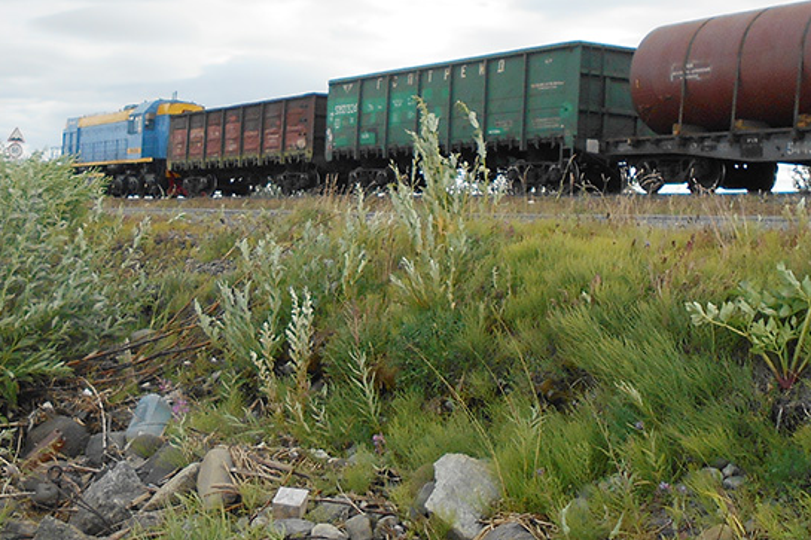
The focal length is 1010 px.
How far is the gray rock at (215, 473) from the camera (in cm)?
468.8
